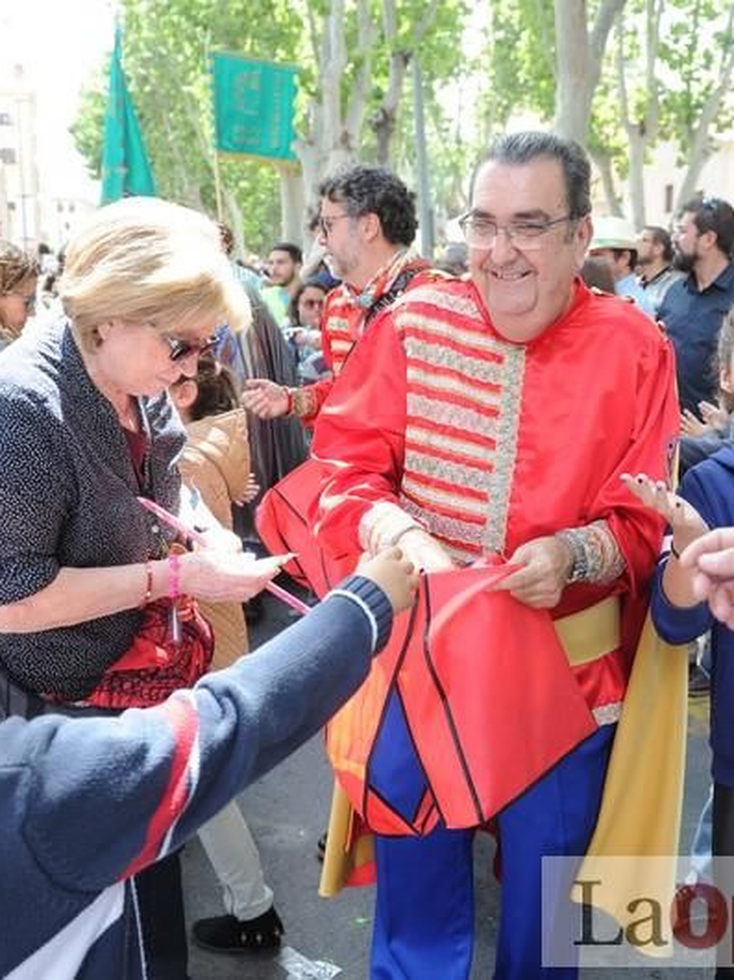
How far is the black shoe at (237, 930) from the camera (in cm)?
316.6
